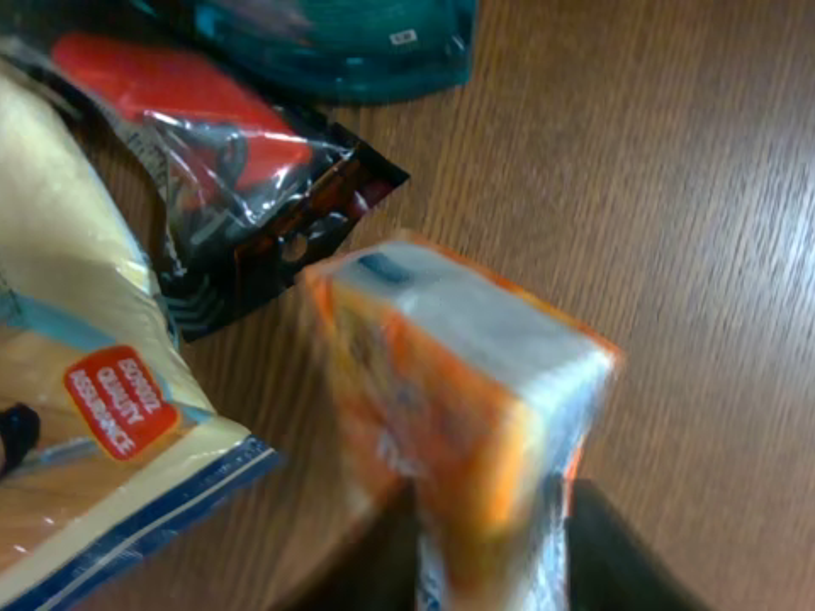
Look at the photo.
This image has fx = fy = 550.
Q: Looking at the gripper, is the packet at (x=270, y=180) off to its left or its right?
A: left
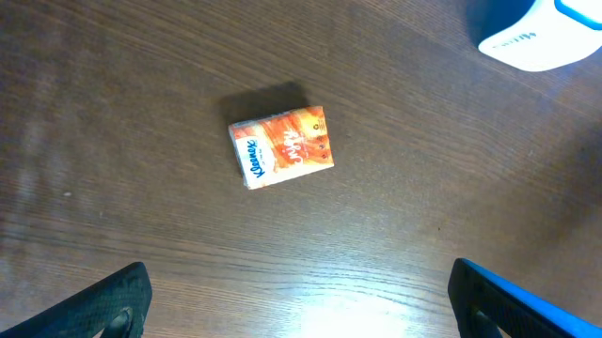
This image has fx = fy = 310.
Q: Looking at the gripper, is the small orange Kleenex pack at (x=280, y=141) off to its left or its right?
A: left
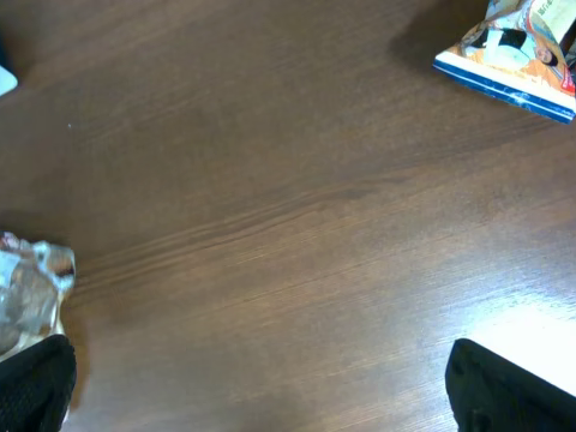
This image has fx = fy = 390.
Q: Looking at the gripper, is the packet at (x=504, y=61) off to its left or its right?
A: right
